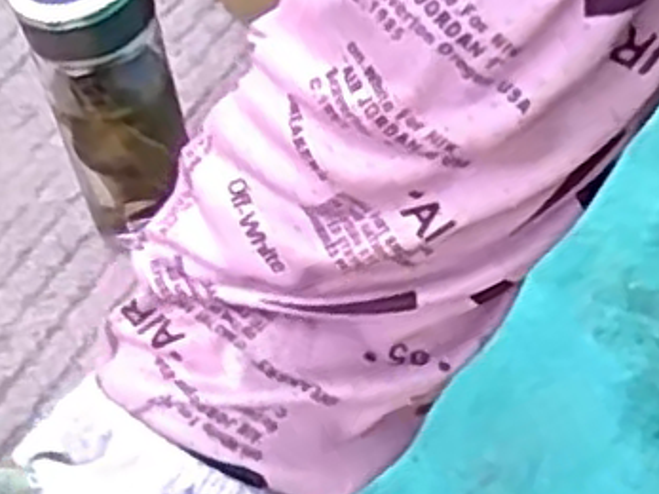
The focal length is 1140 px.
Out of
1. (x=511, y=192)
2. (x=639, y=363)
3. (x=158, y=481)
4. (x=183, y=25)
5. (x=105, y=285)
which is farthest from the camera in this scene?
(x=183, y=25)

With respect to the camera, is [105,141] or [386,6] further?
[105,141]

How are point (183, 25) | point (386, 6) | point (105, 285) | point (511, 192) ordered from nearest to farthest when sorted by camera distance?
point (386, 6) → point (511, 192) → point (105, 285) → point (183, 25)

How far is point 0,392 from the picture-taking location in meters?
0.649

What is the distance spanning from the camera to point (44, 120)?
2.600 ft

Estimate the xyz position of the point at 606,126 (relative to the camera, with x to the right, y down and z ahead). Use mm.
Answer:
(64, -28, 263)

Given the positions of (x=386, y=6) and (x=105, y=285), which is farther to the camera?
(x=105, y=285)

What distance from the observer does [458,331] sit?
1.113 ft

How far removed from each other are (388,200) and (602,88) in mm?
58

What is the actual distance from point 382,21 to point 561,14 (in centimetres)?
3.8

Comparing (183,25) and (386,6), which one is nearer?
(386,6)

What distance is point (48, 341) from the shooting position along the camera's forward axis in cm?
67.2

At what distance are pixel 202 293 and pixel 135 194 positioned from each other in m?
0.396

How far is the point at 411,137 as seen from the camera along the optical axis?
0.852 feet

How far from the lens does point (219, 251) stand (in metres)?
0.305

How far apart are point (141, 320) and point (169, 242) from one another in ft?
0.075

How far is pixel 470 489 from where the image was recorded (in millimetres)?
585

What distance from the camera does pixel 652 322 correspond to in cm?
63.4

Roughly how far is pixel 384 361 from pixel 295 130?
85 mm

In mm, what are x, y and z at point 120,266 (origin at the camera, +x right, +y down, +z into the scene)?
(-128, 12, 700)

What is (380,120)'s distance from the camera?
0.853 feet

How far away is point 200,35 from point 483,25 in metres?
0.635

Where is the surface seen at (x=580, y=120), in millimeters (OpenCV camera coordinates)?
(57, -29, 262)
